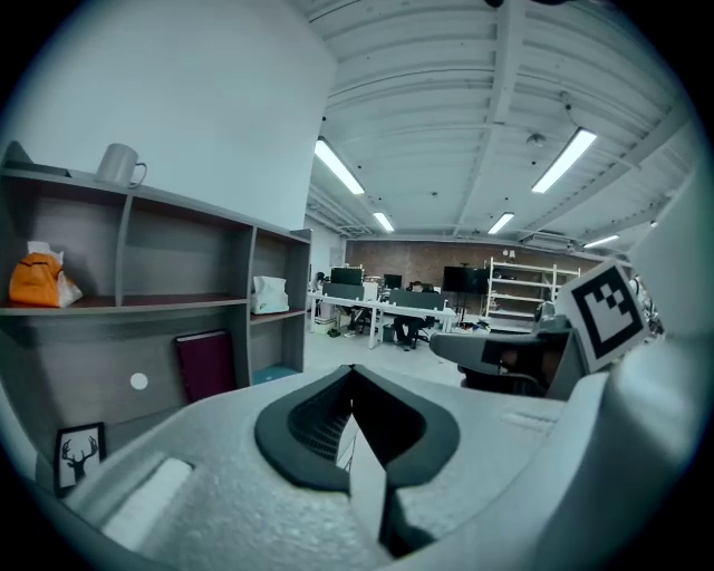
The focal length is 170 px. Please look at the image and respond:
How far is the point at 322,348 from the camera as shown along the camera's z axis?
97.14 inches

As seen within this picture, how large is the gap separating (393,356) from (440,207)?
320.7cm

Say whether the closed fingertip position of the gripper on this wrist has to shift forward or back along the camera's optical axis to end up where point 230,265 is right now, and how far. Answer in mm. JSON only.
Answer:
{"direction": "forward", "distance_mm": 350}

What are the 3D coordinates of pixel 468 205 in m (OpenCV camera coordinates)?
(2.186, -1.509, 2.719)

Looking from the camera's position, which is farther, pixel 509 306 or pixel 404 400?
pixel 509 306

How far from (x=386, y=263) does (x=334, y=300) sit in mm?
2750

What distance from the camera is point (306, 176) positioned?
73.6 cm

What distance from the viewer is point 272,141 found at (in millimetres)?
519

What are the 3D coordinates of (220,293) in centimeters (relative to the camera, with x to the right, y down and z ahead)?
(-41.0, 3.1, 43.7)

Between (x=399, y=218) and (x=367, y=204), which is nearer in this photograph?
(x=367, y=204)

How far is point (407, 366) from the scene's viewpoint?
2.121 m

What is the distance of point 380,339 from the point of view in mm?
3019

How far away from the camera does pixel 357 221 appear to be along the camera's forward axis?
179.71 inches

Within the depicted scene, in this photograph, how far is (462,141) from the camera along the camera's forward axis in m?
1.446

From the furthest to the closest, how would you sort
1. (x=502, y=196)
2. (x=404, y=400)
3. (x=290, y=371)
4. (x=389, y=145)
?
1. (x=502, y=196)
2. (x=389, y=145)
3. (x=290, y=371)
4. (x=404, y=400)

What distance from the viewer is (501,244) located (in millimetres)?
3910

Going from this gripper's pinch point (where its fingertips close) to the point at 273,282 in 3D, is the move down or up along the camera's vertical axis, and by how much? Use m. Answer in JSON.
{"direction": "up", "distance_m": 0.058}

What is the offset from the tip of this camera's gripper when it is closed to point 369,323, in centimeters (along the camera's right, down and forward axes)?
(30.6, 76.7, 326.4)

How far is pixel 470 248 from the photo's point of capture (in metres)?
4.277

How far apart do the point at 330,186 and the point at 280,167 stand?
272.3cm

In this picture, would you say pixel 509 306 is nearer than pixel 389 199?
No

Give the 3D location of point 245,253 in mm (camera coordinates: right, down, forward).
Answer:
(-302, -84, 420)

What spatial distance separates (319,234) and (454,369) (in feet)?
14.406

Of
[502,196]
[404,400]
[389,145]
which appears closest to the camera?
[404,400]

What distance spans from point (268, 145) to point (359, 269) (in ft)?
7.632

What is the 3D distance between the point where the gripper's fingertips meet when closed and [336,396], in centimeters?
3.3

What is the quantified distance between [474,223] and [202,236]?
511.3 cm
